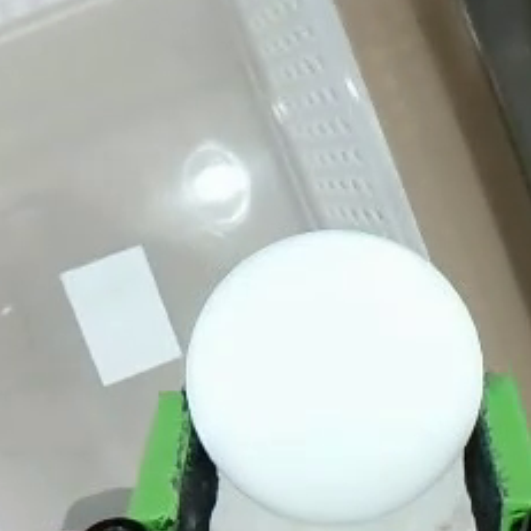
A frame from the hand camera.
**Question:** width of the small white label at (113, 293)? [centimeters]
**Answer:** 3.5

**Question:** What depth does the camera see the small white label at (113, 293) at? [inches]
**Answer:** 13.0

